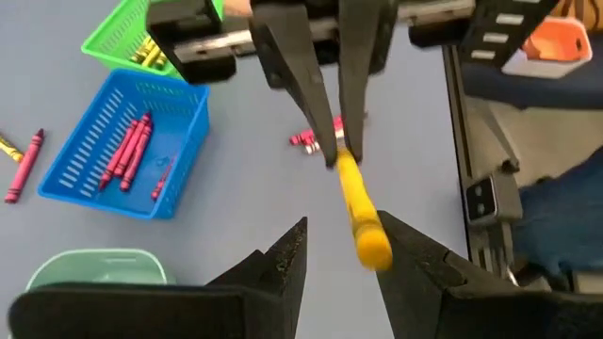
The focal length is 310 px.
(1) Between point (49, 117) and the yellow crayon near (360, 209), which is nearer the lens?
Solution: The yellow crayon near (360, 209) is in front.
(2) Is the separation between point (305, 201) and the camera under 50 cm? Reply YES or NO.
Solution: YES.
(3) What distance is point (399, 132) from the camera at in centimeters?
Solution: The depth is 37.4 cm.
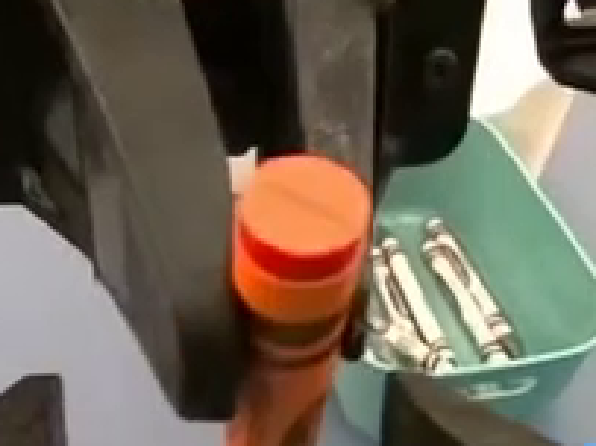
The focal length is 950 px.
(4) Between point (441, 344) and point (98, 66), which is nearer the lens?
Solution: Point (98, 66) is in front.
(5) Is the separation between point (518, 66) and the camera under 20 cm? Reply YES or NO.
Solution: NO.
(6) What distance is point (239, 286) from the camera at in centimeters?
Solution: The depth is 7.7 cm.
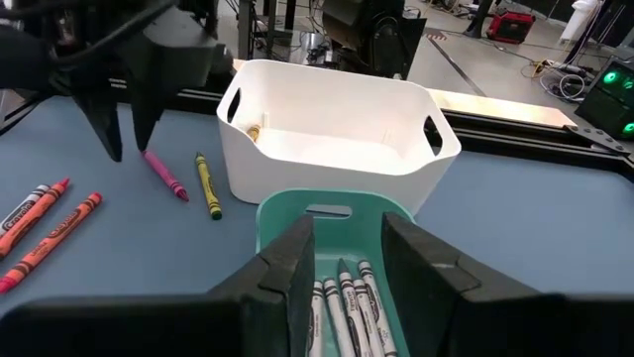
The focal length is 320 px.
(7) Between point (424, 74) and the teal tray near (327, 210), which is nearer the lens?
Solution: The teal tray near (327, 210) is in front.
(8) Is the separation between point (525, 184) and the camera under 62 cm? Reply YES or NO.
Solution: YES.
(9) What distance is point (463, 48) from the camera at in centimeters?
Solution: The depth is 380.1 cm.
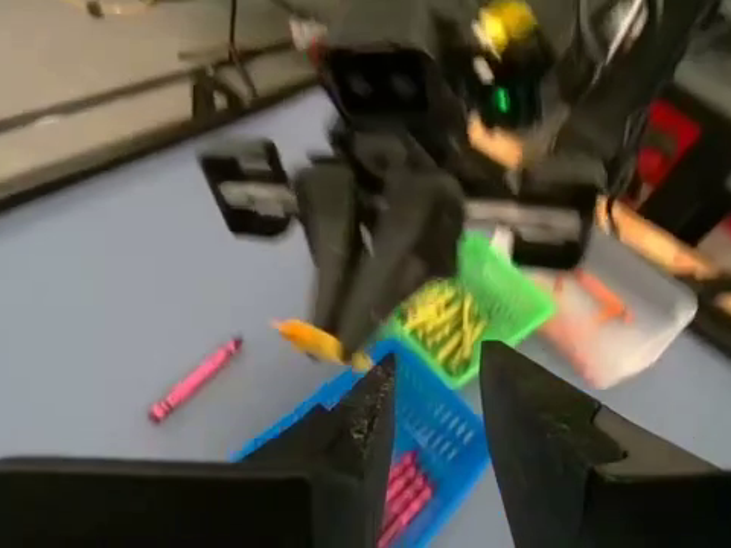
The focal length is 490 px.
(10) Between point (696, 133) and the pink crayon near (194, 378), which is nearer the lens?
Solution: The pink crayon near (194, 378) is in front.
(11) Is the separation between point (192, 369) and the camera under 24 cm? Reply YES or NO.
Solution: NO.
(12) What distance is point (72, 355) from the camera at in centimeters?
Solution: The depth is 35.7 cm.
